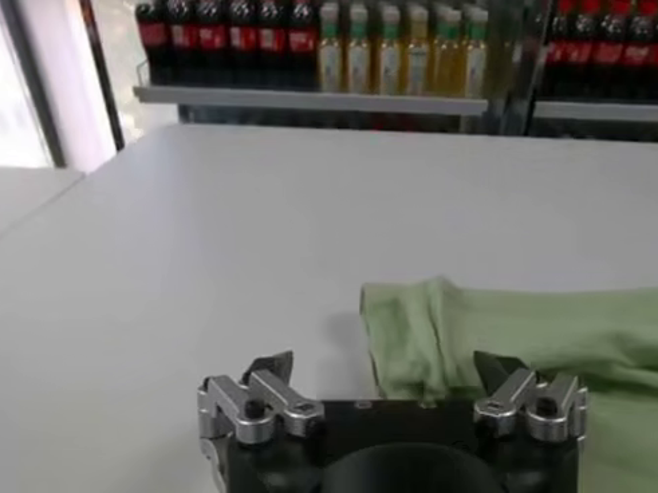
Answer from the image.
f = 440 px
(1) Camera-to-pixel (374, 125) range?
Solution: about 1.306 m
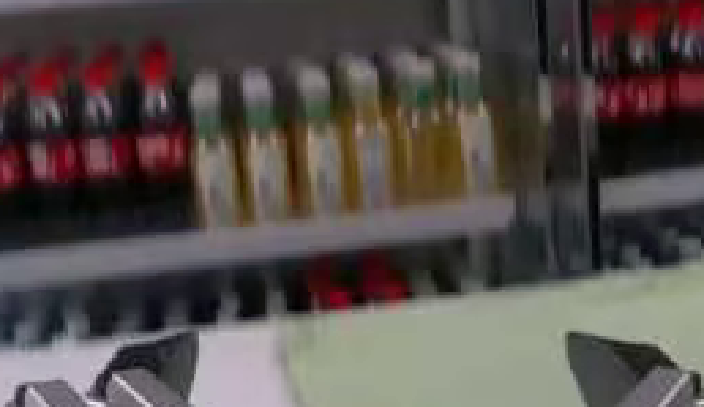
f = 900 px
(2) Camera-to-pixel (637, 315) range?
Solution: about 0.554 m
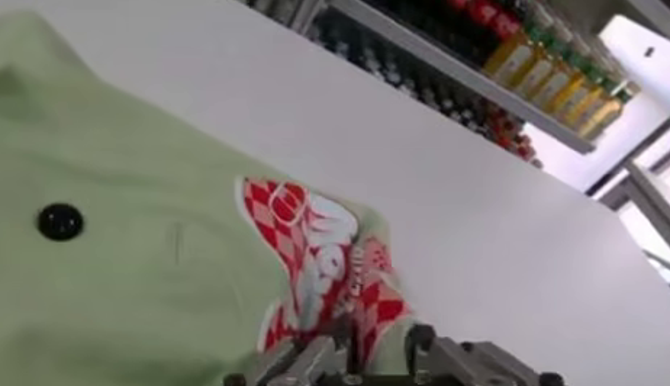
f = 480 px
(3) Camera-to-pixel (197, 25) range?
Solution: about 0.419 m
